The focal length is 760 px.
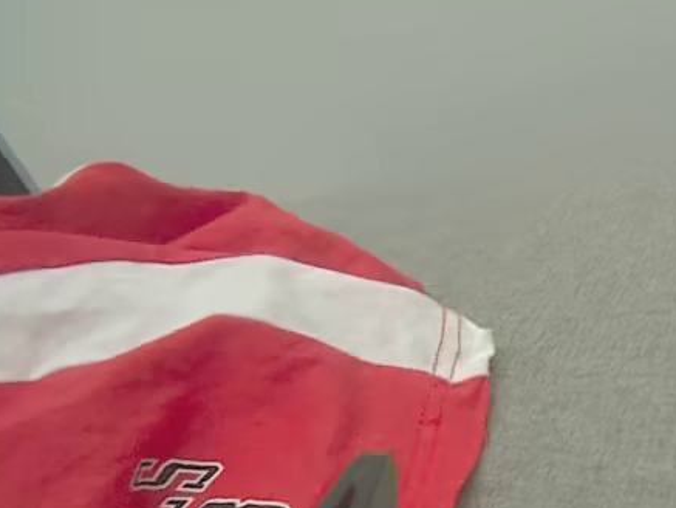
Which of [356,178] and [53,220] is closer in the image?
[53,220]

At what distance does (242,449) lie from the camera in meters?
0.203

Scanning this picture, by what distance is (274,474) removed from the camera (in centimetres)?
19.3

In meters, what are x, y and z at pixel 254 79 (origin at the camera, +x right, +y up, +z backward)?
(-0.086, 0.183, -0.929)

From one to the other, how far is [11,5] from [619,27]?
0.721 m

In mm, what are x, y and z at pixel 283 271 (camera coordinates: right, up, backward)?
(-16, -6, -235)

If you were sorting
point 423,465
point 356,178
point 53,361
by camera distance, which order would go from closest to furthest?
point 423,465
point 53,361
point 356,178

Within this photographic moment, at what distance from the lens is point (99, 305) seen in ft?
0.774

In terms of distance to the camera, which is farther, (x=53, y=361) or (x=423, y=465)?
(x=53, y=361)

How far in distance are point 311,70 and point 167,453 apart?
0.715m

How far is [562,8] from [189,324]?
58.1 centimetres

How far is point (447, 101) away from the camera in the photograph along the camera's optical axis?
810 millimetres

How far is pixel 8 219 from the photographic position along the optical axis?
270 mm

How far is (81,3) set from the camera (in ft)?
3.286

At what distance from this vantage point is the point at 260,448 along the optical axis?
0.660 ft

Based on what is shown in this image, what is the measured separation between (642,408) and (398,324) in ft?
0.245

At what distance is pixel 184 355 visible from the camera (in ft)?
0.707

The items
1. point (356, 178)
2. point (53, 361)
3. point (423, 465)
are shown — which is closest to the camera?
point (423, 465)

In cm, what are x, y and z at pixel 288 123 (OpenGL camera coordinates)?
(-5.3, 14.1, -93.5)

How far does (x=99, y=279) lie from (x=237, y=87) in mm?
730

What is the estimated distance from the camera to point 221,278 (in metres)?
0.236

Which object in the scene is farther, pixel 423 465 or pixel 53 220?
pixel 53 220

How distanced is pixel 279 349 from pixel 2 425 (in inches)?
2.75
